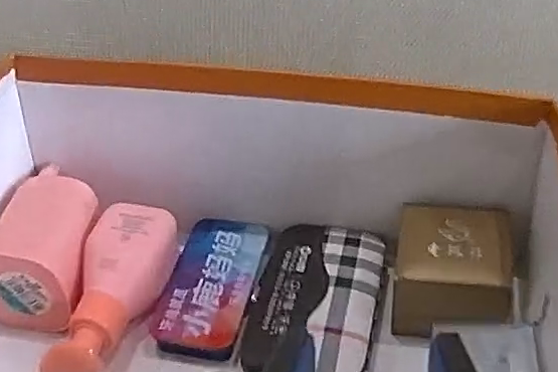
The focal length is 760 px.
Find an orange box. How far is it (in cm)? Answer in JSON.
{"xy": [289, 78], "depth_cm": 36.5}
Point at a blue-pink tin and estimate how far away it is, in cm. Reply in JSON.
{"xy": [213, 290], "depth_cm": 38.6}
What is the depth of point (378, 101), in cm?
36.8
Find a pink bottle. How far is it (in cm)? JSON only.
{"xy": [118, 274], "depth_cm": 36.2}
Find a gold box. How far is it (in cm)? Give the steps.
Pixel: (454, 264)
Opposite edges: (393, 270), (515, 274)
Size in pixels = sqrt((515 - 393)^2 + (274 - 270)^2) = 122 px
Actual size: about 6.0 cm
Depth = focal length * actual size / size in pixels = 760 * 6.0 / 122 = 37.4 cm
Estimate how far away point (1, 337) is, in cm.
36.2
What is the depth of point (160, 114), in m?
0.38
